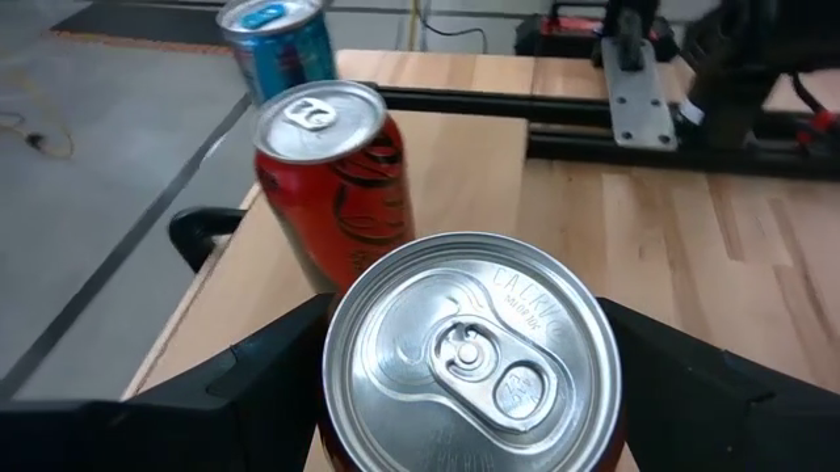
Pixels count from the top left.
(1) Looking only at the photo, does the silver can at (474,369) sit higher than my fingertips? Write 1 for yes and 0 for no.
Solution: 0
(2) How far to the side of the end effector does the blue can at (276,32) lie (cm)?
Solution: left by 8.2 centimeters
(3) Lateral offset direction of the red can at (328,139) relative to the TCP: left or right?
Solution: left
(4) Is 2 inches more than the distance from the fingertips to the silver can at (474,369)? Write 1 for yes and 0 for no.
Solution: 1
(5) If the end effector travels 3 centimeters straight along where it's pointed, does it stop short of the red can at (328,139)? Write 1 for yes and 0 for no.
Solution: 1
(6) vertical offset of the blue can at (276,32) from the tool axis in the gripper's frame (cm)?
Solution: up by 8.0 centimeters
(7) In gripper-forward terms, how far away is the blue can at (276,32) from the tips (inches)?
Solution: about 5.1 inches
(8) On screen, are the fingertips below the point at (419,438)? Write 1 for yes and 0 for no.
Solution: 0
